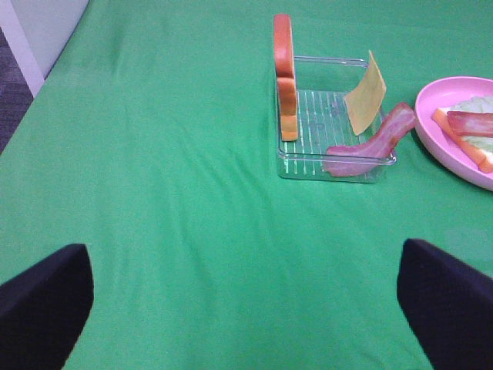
Which vertical adjustment, up or down in the camera picture, aims the jaws straight at the upright bread? up
The upright bread — how far ahead of the fingertips along the approach axis, in centimetres? A rough figure will do. Number only. 34
How much do the fingers need to go left or right to get in line with the loose bacon, in centimetres? A rough figure will do. right by 16
Range to the loose bacon, in centimetres? A rough figure will do. Number only. 48
